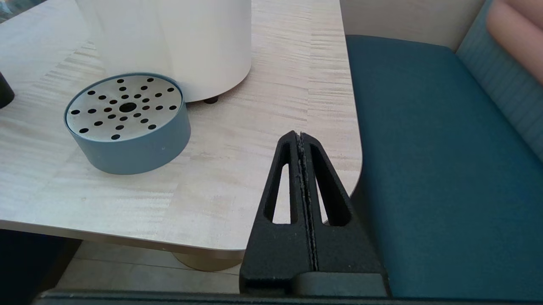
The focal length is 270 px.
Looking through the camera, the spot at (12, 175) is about 282 mm away.
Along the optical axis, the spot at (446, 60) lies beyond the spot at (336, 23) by 483 mm.
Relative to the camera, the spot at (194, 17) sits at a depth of 285 mm.
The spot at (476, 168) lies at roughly 680 mm from the camera.
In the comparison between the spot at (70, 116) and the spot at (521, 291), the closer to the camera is the spot at (70, 116).
